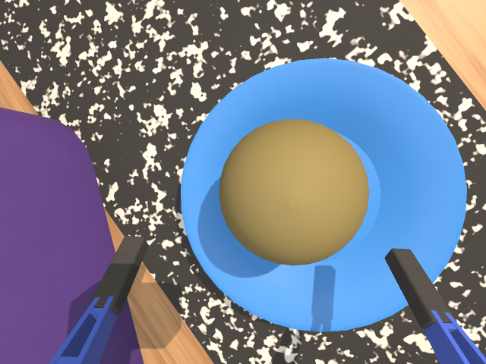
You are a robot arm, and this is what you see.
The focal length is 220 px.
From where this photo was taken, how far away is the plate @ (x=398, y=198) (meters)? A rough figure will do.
Depth: 0.13 meters.
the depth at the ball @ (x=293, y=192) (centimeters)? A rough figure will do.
I'd say 7 centimeters.
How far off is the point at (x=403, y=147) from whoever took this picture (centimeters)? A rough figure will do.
Somewhere near 12 centimeters.
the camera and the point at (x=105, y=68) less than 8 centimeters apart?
nope
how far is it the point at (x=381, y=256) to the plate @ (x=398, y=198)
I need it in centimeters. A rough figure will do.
About 4 centimeters apart.
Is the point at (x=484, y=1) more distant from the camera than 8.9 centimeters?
yep
